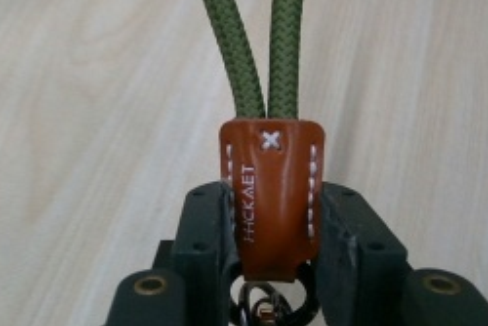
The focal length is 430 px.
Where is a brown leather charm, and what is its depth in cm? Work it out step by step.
Pixel: (272, 147)
Edges: (272, 120), (272, 280)
Apparent size = 280 - 120 = 160 px
Physical size ≈ 3.8 cm
Depth = focal length * physical size / apparent size = 430 * 3.8 / 160 = 10.2 cm
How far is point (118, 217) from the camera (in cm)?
16.1
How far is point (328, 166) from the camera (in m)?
0.16
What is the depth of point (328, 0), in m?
0.20
